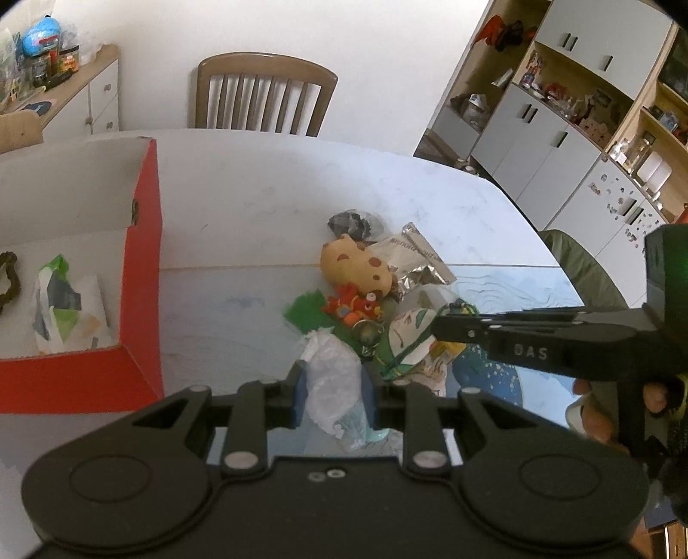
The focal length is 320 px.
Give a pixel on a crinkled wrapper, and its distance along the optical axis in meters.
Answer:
(65, 310), 0.169 meters

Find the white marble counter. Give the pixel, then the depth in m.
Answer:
[267, 194], 0.392 m

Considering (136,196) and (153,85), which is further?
(153,85)

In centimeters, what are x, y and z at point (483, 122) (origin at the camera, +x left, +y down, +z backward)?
(-126.8, -147.5, -228.5)

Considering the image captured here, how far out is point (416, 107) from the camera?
3.883 feet

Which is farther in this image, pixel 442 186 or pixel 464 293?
pixel 442 186

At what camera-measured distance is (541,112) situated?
170.1cm

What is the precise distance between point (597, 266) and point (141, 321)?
2.726 feet

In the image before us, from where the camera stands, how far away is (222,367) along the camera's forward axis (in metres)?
0.244

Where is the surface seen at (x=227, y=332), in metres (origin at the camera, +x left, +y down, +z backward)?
(0.095, 0.034, -0.265)

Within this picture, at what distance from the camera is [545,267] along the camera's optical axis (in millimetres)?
515

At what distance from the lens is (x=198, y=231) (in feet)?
1.055

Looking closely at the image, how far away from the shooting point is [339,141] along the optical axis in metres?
1.243

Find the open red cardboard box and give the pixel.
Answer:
[144,258]

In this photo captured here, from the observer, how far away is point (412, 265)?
32.9 centimetres

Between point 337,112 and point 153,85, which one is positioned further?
point 337,112

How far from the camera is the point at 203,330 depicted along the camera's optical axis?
10.15 inches

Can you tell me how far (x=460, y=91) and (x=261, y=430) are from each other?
10.940 ft

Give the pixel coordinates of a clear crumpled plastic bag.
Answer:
(331, 370)

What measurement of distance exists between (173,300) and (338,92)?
111.2cm

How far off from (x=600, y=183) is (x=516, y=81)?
3.668ft
